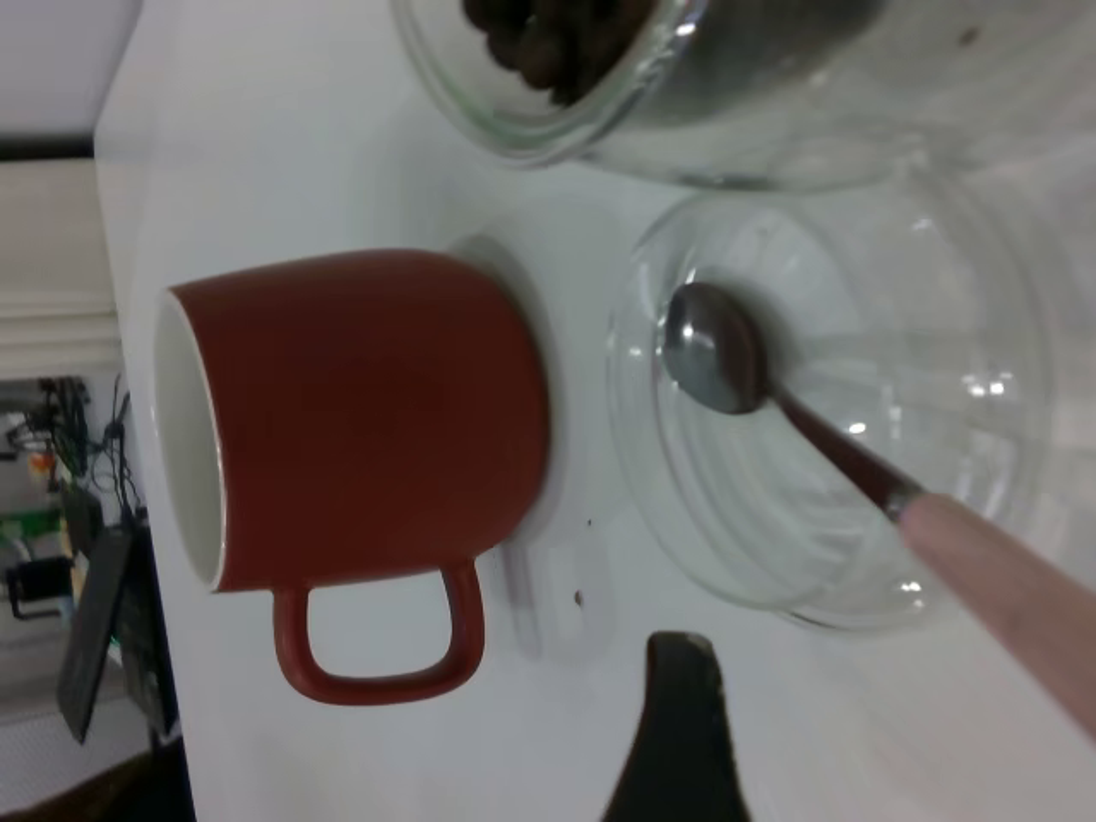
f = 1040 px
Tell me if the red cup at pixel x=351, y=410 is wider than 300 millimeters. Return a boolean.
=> False
